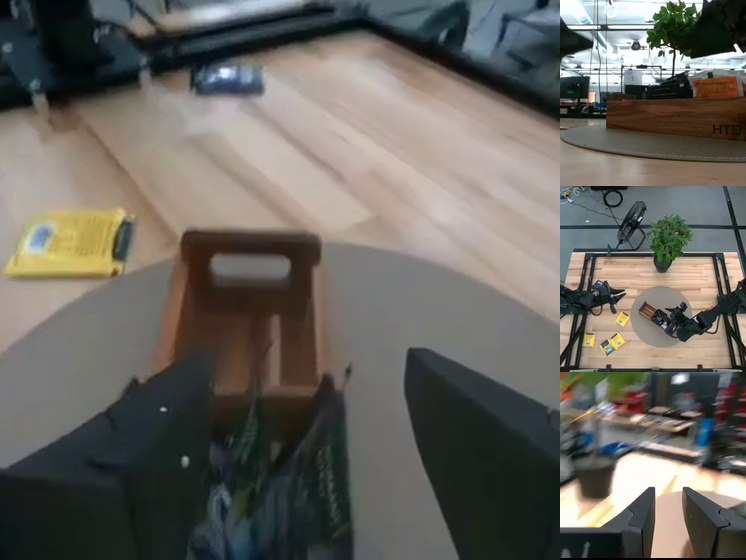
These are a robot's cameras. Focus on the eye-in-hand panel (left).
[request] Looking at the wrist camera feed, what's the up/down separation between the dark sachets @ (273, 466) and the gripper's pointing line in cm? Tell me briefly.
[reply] Around 8.3 cm down, I think.
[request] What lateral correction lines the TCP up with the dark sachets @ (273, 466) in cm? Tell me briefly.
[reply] Should be 0.8 cm left.
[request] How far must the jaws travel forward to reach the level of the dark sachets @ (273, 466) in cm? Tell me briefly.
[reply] 6.7 cm from the fingertips.
